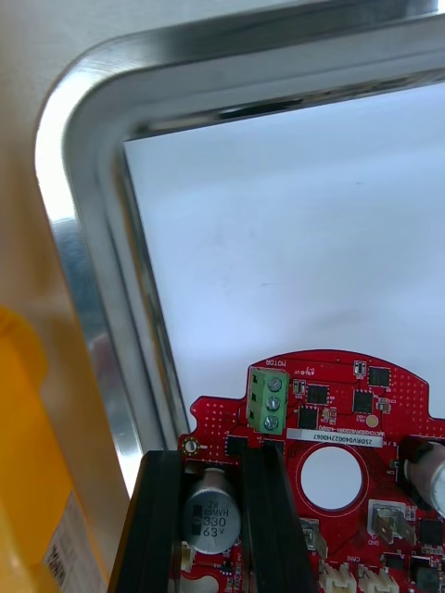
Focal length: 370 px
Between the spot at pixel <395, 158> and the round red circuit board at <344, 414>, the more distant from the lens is the spot at pixel <395, 158>.
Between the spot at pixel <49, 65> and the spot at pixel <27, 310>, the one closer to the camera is the spot at pixel <49, 65>.
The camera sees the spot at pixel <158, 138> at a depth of 5.7 inches.
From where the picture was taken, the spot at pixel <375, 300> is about 6.5 inches away.
